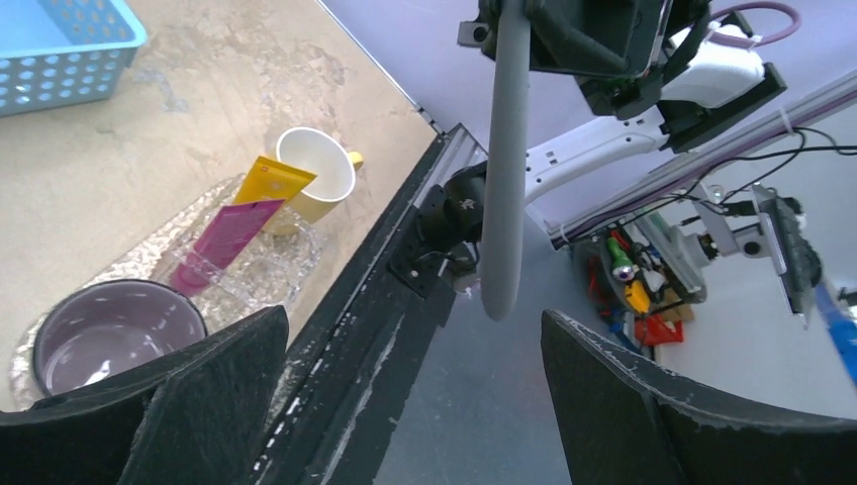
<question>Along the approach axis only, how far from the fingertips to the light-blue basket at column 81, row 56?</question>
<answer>252 millimetres</answer>
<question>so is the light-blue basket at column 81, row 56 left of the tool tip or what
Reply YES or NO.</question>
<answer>YES</answer>
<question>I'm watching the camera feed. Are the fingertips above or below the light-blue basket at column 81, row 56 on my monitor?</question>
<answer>below</answer>
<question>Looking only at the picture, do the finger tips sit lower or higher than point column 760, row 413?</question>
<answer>higher</answer>
